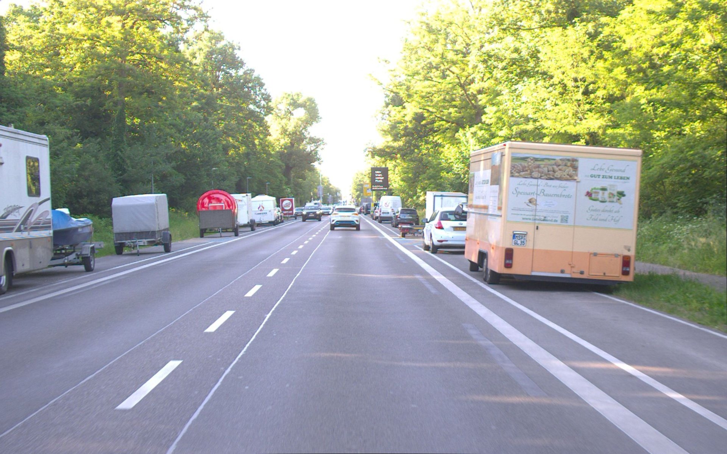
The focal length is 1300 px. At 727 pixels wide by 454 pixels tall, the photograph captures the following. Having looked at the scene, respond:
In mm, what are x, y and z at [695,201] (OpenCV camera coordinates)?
(10055, -640, 39014)

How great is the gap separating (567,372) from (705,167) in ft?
92.3

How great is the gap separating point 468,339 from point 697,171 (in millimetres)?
25514

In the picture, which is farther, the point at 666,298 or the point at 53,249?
the point at 53,249

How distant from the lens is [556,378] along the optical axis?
11.6 m

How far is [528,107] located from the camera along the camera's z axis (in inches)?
2428

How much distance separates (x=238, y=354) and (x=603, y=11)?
50.0 metres

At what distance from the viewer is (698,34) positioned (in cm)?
4019

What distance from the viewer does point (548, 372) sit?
11910 mm

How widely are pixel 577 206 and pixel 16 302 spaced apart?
1002cm

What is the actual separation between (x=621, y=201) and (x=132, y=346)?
40.2 feet

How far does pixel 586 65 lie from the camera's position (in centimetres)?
6021

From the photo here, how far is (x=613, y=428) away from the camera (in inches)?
353

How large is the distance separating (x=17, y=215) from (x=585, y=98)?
38390mm

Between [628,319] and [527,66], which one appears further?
[527,66]

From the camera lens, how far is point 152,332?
15.5 metres

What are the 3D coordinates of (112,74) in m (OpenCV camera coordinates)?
(-14.11, -8.34, 73.60)

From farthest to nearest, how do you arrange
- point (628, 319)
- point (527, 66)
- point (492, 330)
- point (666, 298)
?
point (527, 66)
point (666, 298)
point (628, 319)
point (492, 330)

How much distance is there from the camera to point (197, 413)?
9403 millimetres

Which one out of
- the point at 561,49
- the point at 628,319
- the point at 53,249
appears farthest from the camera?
the point at 561,49

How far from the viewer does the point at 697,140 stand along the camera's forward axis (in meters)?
36.3

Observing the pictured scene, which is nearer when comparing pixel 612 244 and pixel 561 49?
pixel 612 244

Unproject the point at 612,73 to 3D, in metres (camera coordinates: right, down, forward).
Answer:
(11.30, -6.66, 58.21)
